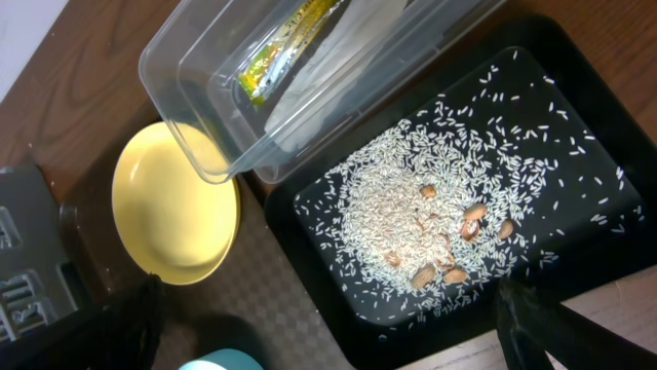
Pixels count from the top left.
Prompt: remaining TCP advance to the yellow plate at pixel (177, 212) in inches? No need to be exact.
Response: 11

Prompt: In 3D, how far are the fingertips from the black tray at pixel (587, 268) in inches? No need to be exact.
Response: 10

Prompt: Does the yellow plate sit on the left-hand side of the gripper in this picture? Yes or no?
Response: Yes

